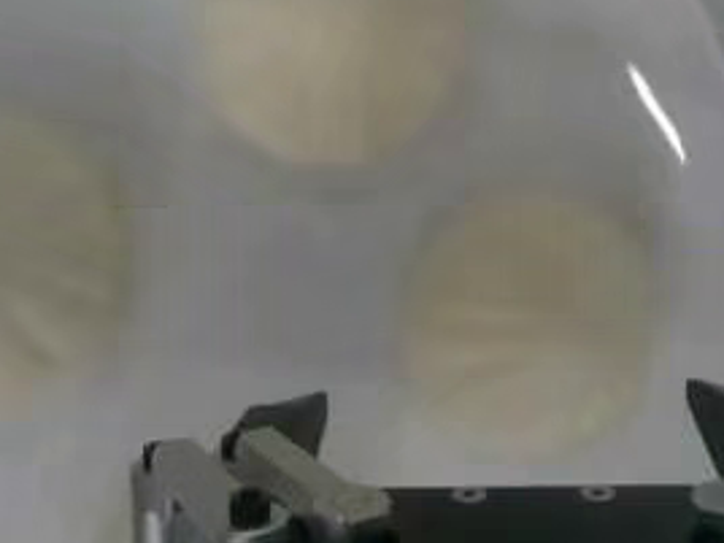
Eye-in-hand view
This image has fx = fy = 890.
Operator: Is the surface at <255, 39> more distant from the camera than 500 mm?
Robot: Nope
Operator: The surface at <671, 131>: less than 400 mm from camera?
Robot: Yep
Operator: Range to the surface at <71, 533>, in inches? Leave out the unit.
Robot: 10.2
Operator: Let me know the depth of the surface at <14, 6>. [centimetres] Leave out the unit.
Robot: 24.2
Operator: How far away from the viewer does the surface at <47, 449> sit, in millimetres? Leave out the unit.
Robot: 256
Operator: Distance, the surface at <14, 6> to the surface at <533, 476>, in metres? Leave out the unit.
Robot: 0.203
